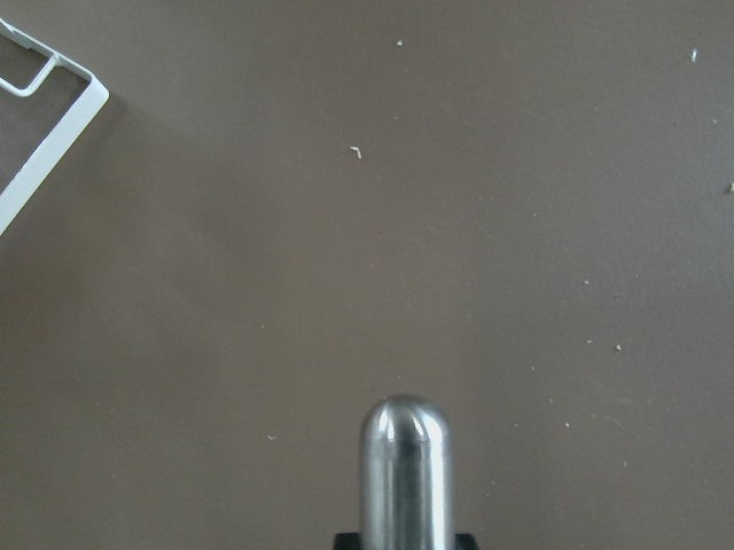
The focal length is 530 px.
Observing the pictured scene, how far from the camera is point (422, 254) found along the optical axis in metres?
0.242

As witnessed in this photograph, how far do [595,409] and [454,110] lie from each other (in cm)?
15.1

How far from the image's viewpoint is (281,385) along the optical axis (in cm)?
23.1

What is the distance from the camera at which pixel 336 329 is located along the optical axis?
0.773ft

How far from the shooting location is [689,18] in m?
0.267

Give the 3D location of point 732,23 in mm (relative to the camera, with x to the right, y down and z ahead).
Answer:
(184, -129, 266)

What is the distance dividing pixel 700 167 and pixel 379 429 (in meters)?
0.192

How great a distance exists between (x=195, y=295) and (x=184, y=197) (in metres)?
0.048

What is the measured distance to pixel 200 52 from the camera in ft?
0.880

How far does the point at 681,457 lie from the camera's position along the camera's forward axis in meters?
0.221

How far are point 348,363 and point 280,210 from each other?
0.078 metres

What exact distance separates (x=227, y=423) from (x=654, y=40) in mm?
274

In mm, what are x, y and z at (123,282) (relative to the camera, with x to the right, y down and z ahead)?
(-111, 2, 242)

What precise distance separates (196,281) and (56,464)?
0.096 m

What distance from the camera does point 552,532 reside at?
21.6 cm

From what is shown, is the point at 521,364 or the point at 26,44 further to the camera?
the point at 26,44

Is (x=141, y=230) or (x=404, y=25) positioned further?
(x=404, y=25)

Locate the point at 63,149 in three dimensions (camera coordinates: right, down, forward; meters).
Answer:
(-0.147, -0.062, 0.257)

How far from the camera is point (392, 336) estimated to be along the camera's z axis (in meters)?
0.234

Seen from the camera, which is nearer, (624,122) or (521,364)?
(521,364)

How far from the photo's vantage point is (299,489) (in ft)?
0.725
